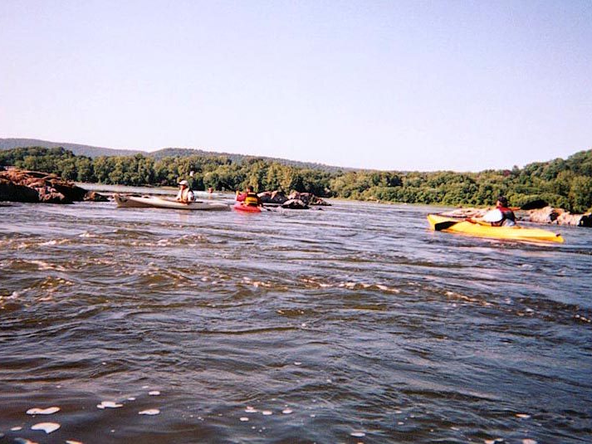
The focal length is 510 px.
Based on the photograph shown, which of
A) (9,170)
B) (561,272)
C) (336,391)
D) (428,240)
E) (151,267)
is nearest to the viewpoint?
(336,391)

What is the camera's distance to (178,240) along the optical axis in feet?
45.0

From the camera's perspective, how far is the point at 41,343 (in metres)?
4.41

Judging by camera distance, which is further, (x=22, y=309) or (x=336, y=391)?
(x=22, y=309)

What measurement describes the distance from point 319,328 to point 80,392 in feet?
9.11

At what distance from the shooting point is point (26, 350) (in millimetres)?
4179

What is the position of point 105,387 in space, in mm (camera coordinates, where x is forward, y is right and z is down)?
(3476, -1301, 1136)

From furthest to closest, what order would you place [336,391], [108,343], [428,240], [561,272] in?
[428,240] > [561,272] > [108,343] > [336,391]

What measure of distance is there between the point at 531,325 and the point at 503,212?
1520 centimetres

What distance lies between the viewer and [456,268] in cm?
1144

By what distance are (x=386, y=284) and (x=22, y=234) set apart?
29.6 feet

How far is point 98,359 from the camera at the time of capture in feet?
13.3

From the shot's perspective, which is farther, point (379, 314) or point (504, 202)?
point (504, 202)

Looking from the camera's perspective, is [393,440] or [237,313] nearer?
[393,440]

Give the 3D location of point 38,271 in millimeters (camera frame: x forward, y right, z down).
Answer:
(7750, -3944, 764)

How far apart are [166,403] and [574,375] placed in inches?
139

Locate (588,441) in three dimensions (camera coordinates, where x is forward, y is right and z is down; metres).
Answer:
(3.27, 1.82, 1.37)

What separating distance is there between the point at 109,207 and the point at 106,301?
22.7 meters

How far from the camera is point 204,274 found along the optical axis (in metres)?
8.58

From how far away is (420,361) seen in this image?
181 inches

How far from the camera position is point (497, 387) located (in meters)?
4.12

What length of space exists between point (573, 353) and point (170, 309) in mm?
4361

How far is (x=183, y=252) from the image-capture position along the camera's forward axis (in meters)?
11.2
